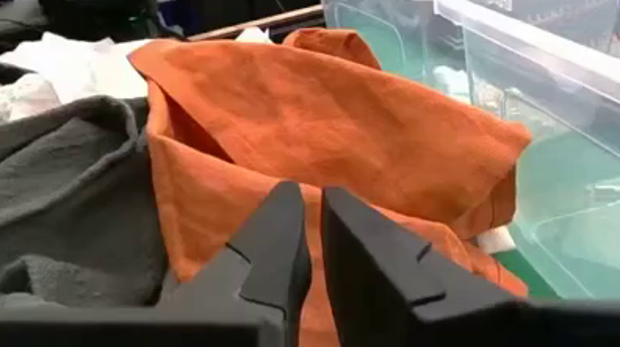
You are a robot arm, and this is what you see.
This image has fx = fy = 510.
What about the rust orange towel located at (268, 113), within 23cm of the jaw tips? Reply YES or NO. Answer: YES
What is the current distance between the fingertips and the grey towel located at (14, 200)? Reply in plain English. Answer: The distance from the fingertips to the grey towel located at (14, 200) is 19.8cm.
